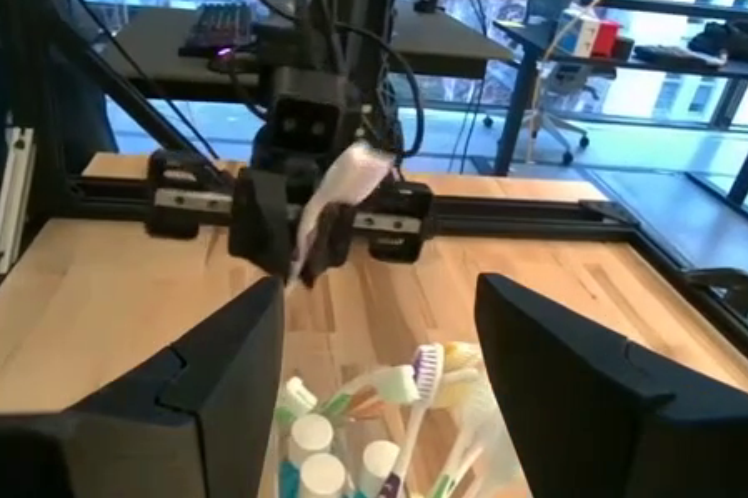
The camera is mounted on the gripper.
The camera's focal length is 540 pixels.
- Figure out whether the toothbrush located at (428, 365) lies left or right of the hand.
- right
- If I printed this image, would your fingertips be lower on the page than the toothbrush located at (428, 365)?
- no
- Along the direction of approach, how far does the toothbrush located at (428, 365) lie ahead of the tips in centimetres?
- approximately 11.9 centimeters
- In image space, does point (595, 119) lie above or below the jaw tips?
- above
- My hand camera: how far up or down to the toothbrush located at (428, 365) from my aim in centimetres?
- 10.9 centimeters down
